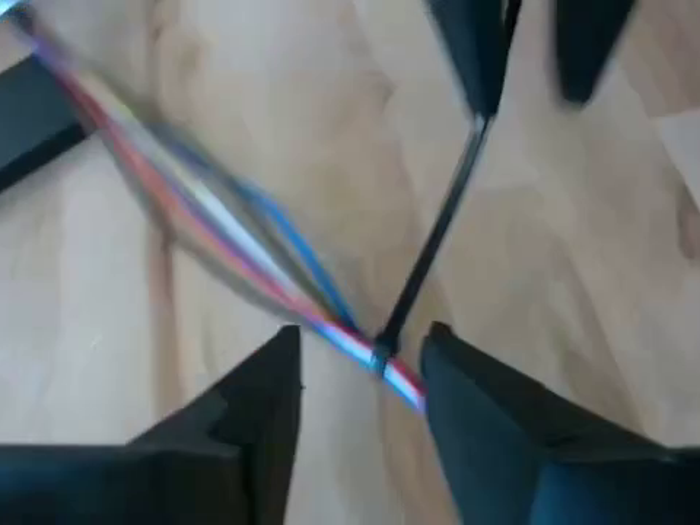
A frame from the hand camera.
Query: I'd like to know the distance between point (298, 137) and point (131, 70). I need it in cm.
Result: 8.8 cm.
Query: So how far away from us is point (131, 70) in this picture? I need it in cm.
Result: 20.4 cm.
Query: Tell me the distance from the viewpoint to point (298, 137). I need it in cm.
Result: 18.5 cm.
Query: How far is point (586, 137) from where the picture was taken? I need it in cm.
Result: 17.5 cm.
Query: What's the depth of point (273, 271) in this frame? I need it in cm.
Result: 16.6 cm.
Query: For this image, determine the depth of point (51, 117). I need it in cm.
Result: 18.8 cm.
